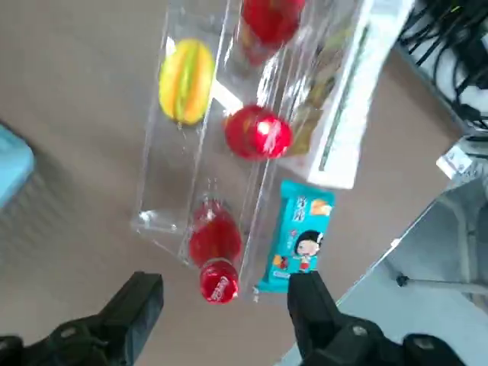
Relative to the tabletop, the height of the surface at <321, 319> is 362 mm.
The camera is 447 mm above the tabletop.
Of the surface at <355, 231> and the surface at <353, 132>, the surface at <353, 132> is higher.
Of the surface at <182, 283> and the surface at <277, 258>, the surface at <277, 258> is higher.
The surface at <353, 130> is 250 mm above the tabletop.
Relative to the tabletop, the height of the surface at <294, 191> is 180 mm.
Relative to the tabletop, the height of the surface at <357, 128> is 250 mm.
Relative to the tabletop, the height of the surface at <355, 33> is 242 mm.
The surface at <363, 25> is 243 mm above the tabletop.
